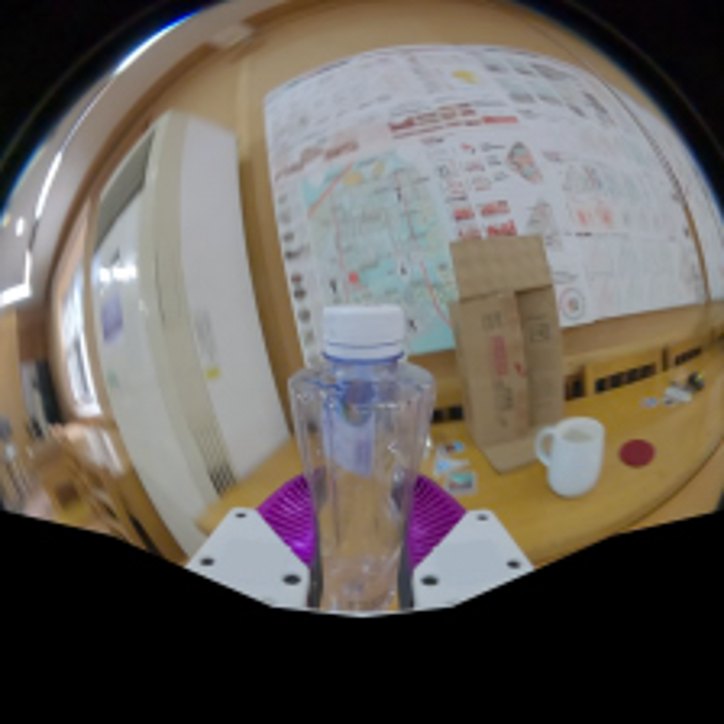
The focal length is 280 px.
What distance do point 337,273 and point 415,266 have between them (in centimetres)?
21.6

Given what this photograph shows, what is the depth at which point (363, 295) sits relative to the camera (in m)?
0.751

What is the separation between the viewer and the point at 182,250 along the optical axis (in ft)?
1.744

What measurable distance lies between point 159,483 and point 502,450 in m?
0.905

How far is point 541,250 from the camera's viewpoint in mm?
450

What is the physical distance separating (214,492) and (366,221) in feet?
2.584

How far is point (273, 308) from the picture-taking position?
2.739 feet

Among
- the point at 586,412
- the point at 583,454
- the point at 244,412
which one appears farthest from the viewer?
the point at 244,412

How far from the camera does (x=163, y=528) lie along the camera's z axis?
2.693 ft

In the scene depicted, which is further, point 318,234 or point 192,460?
point 318,234

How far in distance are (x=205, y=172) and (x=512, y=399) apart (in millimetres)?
978

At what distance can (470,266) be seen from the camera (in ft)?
1.529

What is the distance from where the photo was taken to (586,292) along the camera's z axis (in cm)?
55.5

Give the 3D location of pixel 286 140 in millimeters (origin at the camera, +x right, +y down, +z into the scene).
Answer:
(-263, -757, 719)

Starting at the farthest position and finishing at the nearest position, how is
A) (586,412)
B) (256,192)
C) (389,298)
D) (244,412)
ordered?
(256,192)
(389,298)
(244,412)
(586,412)

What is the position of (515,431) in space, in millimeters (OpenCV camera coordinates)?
(308, 142, 497)

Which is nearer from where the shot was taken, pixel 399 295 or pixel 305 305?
pixel 399 295

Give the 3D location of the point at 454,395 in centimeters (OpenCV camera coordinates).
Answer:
(24.2, 9.2, 71.6)

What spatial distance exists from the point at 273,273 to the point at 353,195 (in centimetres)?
33.8

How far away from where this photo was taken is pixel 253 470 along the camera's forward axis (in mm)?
633

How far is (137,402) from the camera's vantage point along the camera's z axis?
0.552 metres

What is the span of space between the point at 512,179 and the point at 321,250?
58.5 centimetres

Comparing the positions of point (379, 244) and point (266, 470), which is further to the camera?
point (379, 244)
